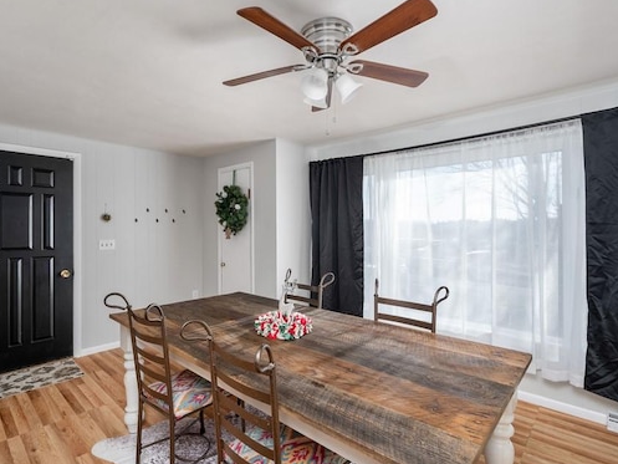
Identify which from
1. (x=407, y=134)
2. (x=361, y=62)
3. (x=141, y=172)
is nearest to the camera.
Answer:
(x=361, y=62)

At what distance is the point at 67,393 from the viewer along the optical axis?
2.80m

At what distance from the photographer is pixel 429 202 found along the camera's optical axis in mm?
3258

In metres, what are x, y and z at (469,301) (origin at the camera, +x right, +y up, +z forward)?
(1.39, -0.60, 3.04)

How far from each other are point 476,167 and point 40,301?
4354mm

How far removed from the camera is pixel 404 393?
4.23 feet

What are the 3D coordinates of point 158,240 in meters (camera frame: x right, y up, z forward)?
(-1.94, -0.11, 4.29)

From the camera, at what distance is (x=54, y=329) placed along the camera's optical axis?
135 inches

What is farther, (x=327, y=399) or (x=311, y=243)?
(x=311, y=243)

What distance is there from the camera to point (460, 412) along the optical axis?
3.86ft

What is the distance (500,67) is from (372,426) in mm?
2156

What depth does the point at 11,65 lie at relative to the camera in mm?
1925

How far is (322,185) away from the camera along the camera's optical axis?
155 inches

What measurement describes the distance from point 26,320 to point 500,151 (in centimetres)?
464

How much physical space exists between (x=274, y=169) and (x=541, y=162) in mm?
2437

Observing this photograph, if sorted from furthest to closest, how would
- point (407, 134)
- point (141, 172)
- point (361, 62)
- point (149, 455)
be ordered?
point (141, 172) > point (407, 134) > point (149, 455) > point (361, 62)

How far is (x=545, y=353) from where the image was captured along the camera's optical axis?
8.90 feet

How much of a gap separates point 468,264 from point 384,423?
2.26 metres

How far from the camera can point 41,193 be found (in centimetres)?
332

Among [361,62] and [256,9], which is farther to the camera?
[361,62]

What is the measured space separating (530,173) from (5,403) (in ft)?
14.8

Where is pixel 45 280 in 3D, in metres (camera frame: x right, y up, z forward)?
(-2.69, -0.49, 3.35)

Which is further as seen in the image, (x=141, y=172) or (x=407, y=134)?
(x=141, y=172)
